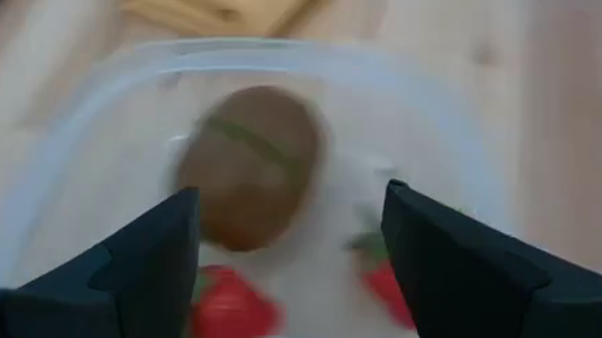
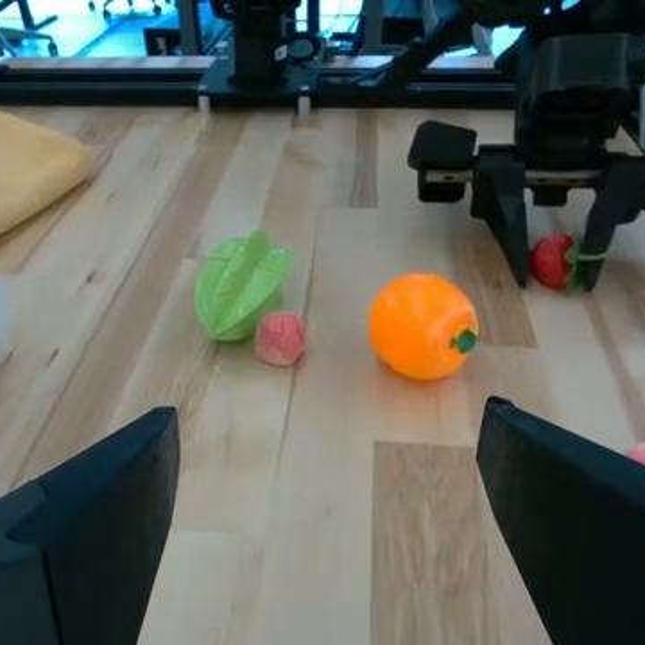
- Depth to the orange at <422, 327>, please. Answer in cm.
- 28.8 centimetres.
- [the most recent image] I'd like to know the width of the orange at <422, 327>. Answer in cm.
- 5.5 centimetres.
